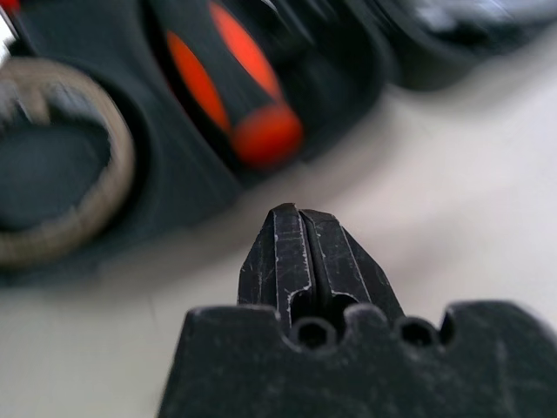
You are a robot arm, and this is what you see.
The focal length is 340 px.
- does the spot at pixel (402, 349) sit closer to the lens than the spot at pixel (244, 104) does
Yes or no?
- yes
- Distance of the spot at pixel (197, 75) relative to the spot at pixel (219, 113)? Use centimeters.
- 1.4 centimeters
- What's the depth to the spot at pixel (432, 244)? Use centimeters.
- 11.7 centimeters
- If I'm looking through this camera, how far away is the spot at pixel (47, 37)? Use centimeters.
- 10.5 centimeters
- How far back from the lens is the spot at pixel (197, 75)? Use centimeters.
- 10.5 centimeters
